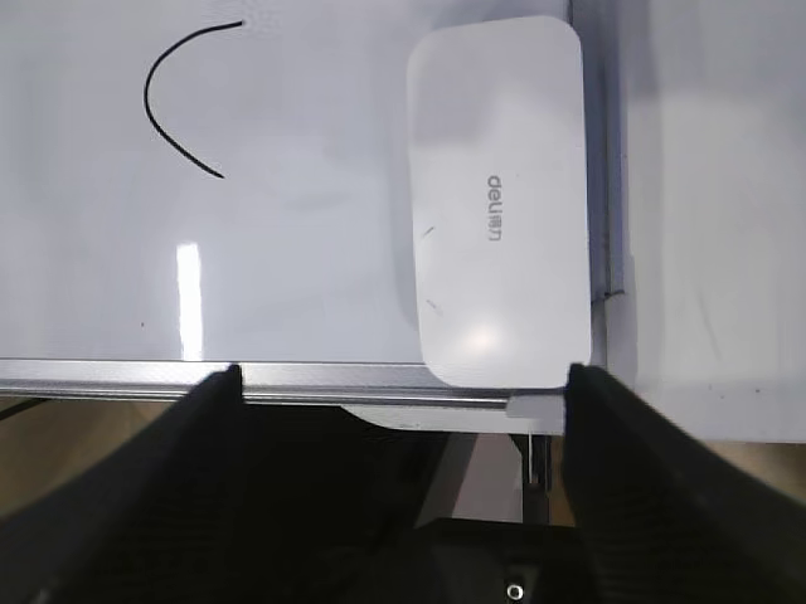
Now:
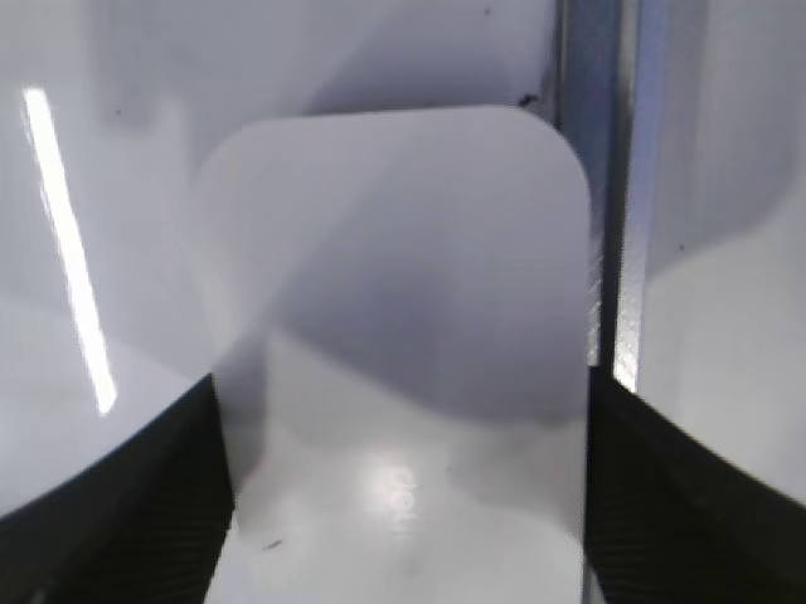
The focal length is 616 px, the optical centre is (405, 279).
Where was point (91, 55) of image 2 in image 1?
[357, 29]
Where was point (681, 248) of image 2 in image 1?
[647, 119]
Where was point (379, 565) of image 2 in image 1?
[476, 241]
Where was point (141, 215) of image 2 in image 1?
[366, 105]
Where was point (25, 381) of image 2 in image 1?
[290, 202]
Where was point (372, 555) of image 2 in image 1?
[473, 235]
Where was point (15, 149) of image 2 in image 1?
[313, 74]
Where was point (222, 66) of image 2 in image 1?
[415, 30]
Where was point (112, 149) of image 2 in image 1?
[359, 72]
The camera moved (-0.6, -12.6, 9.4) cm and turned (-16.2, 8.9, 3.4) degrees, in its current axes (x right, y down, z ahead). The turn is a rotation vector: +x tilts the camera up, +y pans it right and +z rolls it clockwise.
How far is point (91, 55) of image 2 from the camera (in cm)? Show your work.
Match in image 1: (357, 29)
Lens distortion: small
With the camera's turn undone = (357, 29) rotated by (16.2, -8.9, -3.4) degrees = (216, -212)
Parallax in y = -212 - 55 = -267 px
Pixels from centre = -212 - 279 = -491 px
Depth = (focal length * move down - pixels from centre * move ahead) / parallax = (616 * (-12.6) - (-491) * 9.4) / (-267) = (-7761.6 - (-4615.4)) / (-267) = -3146.2 / (-267) = 11.8 cm
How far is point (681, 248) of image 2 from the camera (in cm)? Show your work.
Match in image 1: (647, 119)
Lens distortion: small
With the camera's turn undone = (647, 119) rotated by (16.2, -8.9, -3.4) degrees = (549, -87)
Parallax in y = -87 - 248 = -335 px
Pixels from centre = -87 - 279 = -366 px
Depth = (focal length * move down - pixels from centre * move ahead) / parallax = (616 * (-12.6) - (-366) * 9.4) / (-335) = (-7761.6 - (-3440.4)) / (-335) = -4321.2 / (-335) = 12.9 cm
